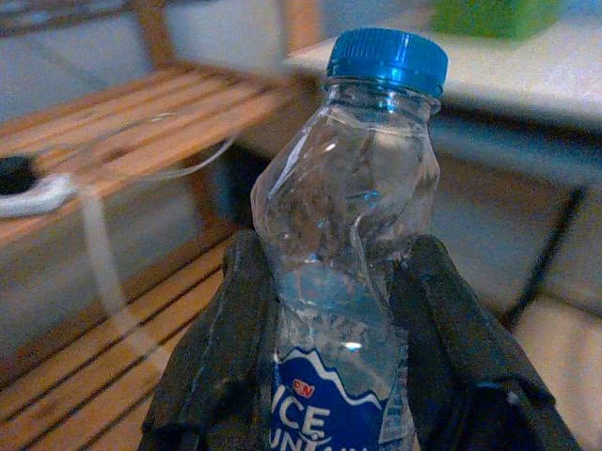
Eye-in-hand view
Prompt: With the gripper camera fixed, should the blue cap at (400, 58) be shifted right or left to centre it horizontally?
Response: Left.

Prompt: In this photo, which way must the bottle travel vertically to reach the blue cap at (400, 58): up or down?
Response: Up.

